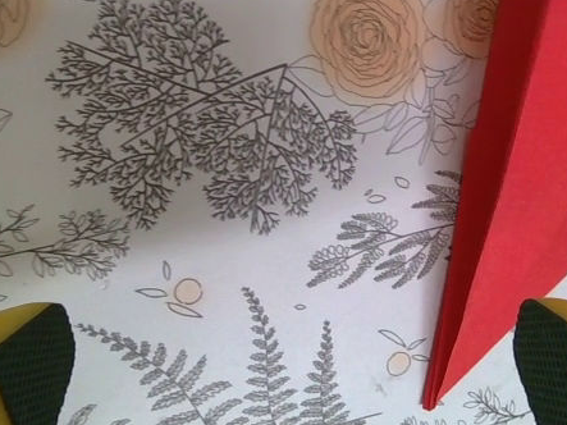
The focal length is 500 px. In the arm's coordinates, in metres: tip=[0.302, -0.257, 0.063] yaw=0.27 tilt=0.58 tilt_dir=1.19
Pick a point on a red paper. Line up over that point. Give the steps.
Red paper: pixel (565, 151)
Where the gripper would land: (227, 265)
Offset right in the image: about 0.096 m
Offset up in the image: about 0.029 m
Image right, in the arm's axes = (cos(yaw), sin(yaw)) = (cos(0.27), sin(0.27)) = (0.964, 0.267)
Image up, in the arm's axes = (-sin(yaw), cos(yaw)) = (-0.267, 0.964)
Move = offset right * image right + offset up * image up = 0.096 * (0.964, 0.267) + 0.029 * (-0.267, 0.964) = (0.085, 0.054) m
Target = tip + move = (0.302, -0.257) + (0.085, 0.054) = (0.387, -0.203) m
Length of the move = sqrt(0.085^2 + 0.054^2) = 0.101 m
Lined up before the move (within 0.02 m)? 0.101 >= 0.02, so no
